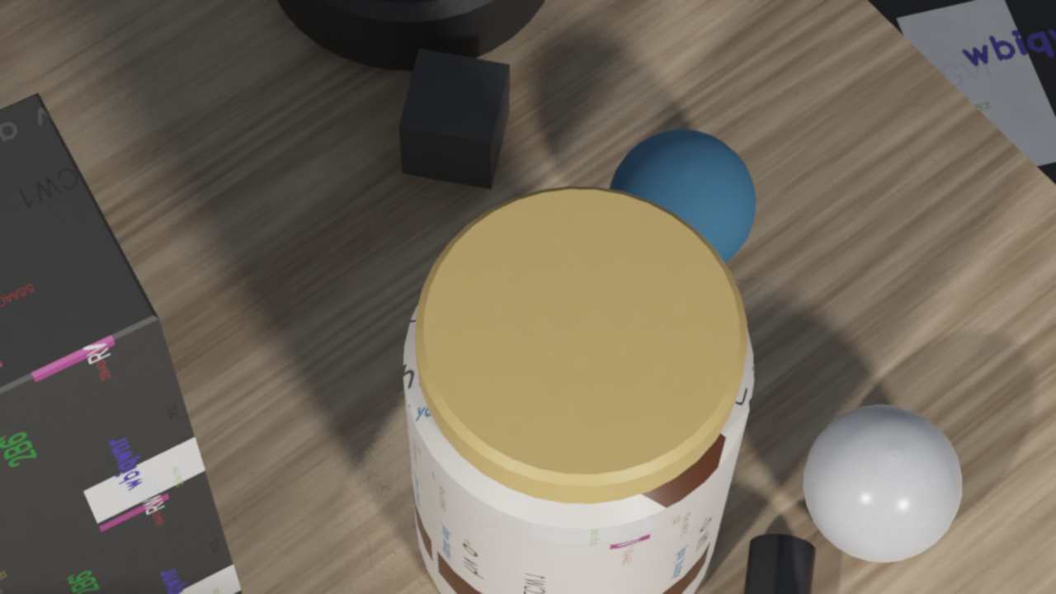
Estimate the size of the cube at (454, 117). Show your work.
Physical size ≈ 3.8 cm
Endpoints: (443, 180), (465, 56)
Size in pixels = √((465 - 443)² + (180 - 56)²) = 126 px
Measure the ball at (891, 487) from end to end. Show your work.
Physical size ≈ 4.2 cm
Endpoints: (811, 448), (953, 518)
Size in pixels = √((953 - 811)² + (518 - 448)²) = 158 px
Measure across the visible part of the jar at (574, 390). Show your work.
Physical size ≈ 8.2 cm
Endpoints: (404, 390), (751, 390)
Size in pixels = 751 - 404 = 347 px
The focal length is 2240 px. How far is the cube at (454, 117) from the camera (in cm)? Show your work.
Distance from the camera = focal length · physical size / size in pixels = 2240 · 3.8 / 126 = 67.6 cm
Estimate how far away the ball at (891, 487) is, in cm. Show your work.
Distance from the camera = focal length · physical size / size in pixels = 2240 · 4.2 / 158 = 59.5 cm
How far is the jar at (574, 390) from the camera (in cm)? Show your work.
Distance from the camera = focal length · physical size / size in pixels = 2240 · 8.2 / 347 = 52.9 cm
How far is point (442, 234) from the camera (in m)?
0.669
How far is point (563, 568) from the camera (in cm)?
54.2
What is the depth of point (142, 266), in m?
0.663
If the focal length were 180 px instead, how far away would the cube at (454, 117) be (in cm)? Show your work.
Distance from the camera = focal length · physical size / size in pixels = 180 · 3.8 / 126 = 5.4 cm
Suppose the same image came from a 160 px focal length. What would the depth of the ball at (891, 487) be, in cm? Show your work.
Distance from the camera = focal length · physical size / size in pixels = 160 · 4.2 / 158 = 4.3 cm
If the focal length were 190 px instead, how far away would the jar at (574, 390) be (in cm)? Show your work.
Distance from the camera = focal length · physical size / size in pixels = 190 · 8.2 / 347 = 4.5 cm
